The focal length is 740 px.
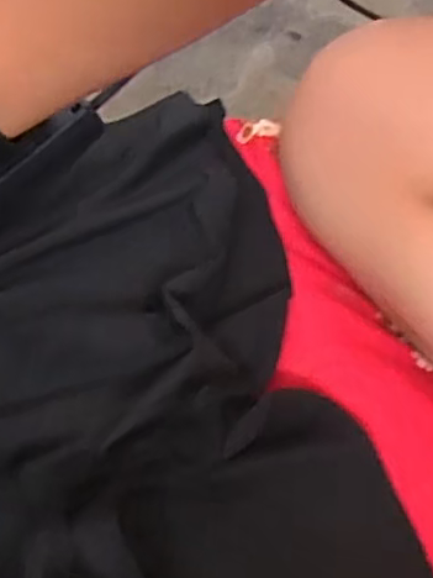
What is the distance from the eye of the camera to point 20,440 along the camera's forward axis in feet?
1.24

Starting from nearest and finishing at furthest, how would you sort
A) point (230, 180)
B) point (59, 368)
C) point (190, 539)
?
point (190, 539) → point (59, 368) → point (230, 180)

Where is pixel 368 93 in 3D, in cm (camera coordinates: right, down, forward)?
(7.9, -10.1, 38.0)

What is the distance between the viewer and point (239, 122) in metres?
0.51

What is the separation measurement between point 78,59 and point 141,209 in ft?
0.73

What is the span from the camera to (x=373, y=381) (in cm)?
40.6

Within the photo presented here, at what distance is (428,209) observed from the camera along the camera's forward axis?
1.257 feet

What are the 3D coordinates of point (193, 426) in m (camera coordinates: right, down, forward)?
(-0.012, 0.066, 0.377)

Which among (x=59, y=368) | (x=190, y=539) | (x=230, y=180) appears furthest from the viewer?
(x=230, y=180)

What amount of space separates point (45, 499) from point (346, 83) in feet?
0.83

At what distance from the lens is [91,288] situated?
411 millimetres

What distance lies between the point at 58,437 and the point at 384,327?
192mm

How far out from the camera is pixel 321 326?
0.41 metres

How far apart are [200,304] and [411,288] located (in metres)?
0.11

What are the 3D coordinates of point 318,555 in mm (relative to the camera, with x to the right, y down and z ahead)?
(46, 121, 368)

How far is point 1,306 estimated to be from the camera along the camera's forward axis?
405 mm

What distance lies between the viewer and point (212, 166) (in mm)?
451

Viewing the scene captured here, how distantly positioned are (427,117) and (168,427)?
20.0 cm

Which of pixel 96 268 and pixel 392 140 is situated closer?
pixel 392 140

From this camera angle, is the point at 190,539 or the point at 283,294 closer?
the point at 190,539

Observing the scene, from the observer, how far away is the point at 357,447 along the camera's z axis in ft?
1.29

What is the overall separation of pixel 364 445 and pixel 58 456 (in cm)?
15.3

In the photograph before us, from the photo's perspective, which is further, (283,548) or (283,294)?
(283,294)
